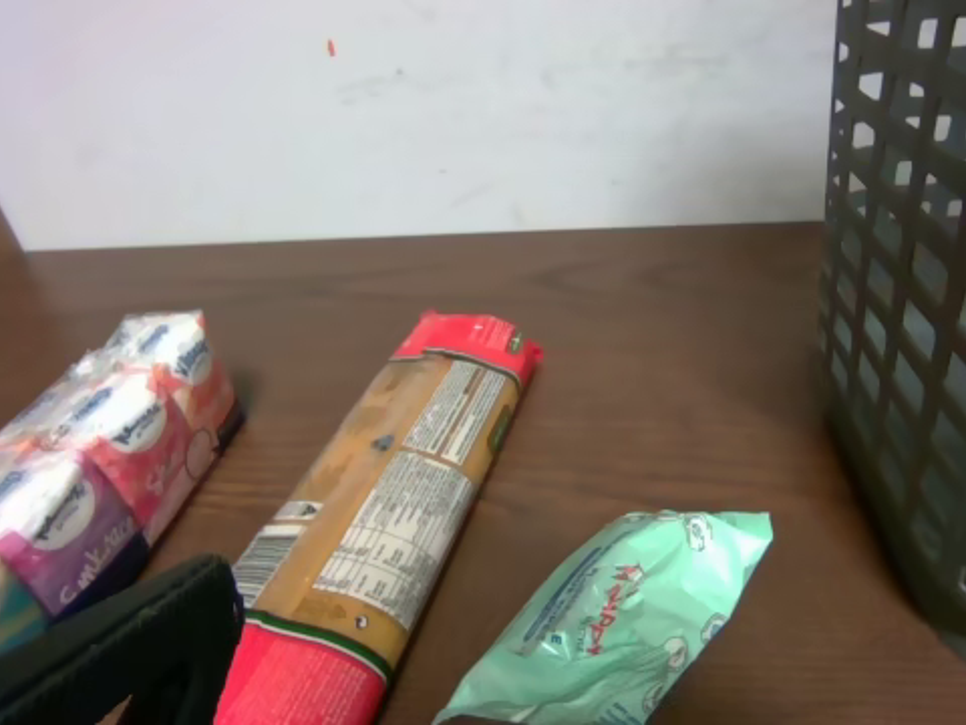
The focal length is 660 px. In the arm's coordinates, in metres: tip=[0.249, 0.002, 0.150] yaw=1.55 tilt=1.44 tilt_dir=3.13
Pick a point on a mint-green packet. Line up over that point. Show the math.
Mint-green packet: at (630, 607)
Spot straight below the gripper: below the image
Offset right in the image ≈ 0.022 m
Offset up in the image ≈ 0.081 m
Image right, in the arm's axes = (cos(yaw), sin(yaw)) = (cos(1.55), sin(1.55)) = (0.021, 1.000)
Image up, in the arm's axes = (-sin(yaw), cos(yaw)) = (-1.000, 0.021)
Move = offset right × image right + offset up × image up = 0.022 × (0.021, 1.000) + 0.081 × (-1.000, 0.021) = (-0.081, 0.024) m
Goal = tip + move = (0.249, 0.002) + (-0.081, 0.024) = (0.168, 0.026) m
Length of the move = √((-0.081)² + 0.024²) = 0.084 m
Lined up already (within 0.02 m)? 0.084 ≥ 0.02, so no
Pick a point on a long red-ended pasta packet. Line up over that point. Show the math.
Long red-ended pasta packet: at (339, 564)
Spot straight below the gripper: below the image
Offset right in the image ≈ -0.093 m
Offset up in the image ≈ 0.116 m
Image right, in the arm's axes = (cos(yaw), sin(yaw)) = (cos(1.55), sin(1.55)) = (0.021, 1.000)
Image up, in the arm's axes = (-sin(yaw), cos(yaw)) = (-1.000, 0.021)
Move = offset right × image right + offset up × image up = -0.093 × (0.021, 1.000) + 0.116 × (-1.000, 0.021) = (-0.118, -0.091) m
Goal = tip + move = (0.249, 0.002) + (-0.118, -0.091) = (0.131, -0.089) m
Length of the move = √((-0.118)² + (-0.091)²) = 0.149 m
Lined up already (within 0.02 m)? 0.149 ≥ 0.02, so no
